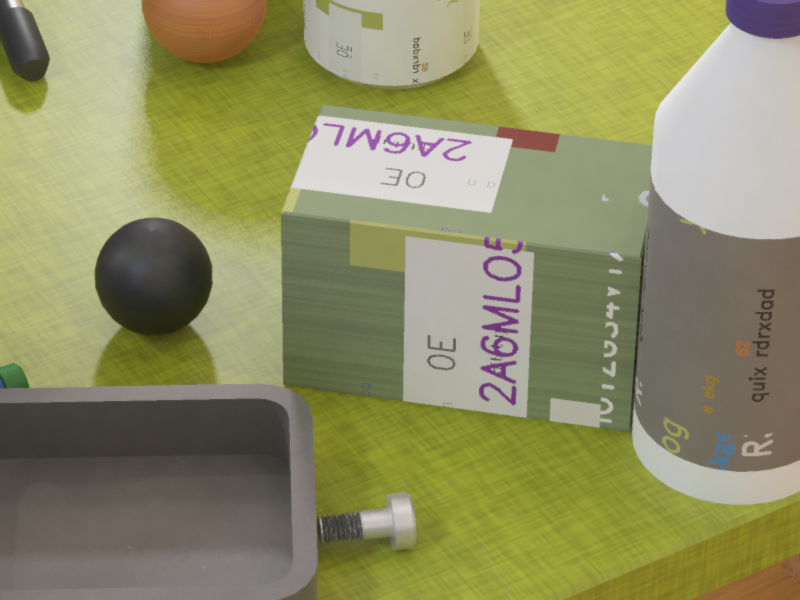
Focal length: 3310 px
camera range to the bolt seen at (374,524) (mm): 1108
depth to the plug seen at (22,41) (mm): 1328
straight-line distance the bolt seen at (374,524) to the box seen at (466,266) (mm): 96
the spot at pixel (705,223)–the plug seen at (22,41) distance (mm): 368
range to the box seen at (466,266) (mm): 1135
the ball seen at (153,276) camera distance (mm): 1177
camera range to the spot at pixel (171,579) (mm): 1099
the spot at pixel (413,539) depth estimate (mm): 1107
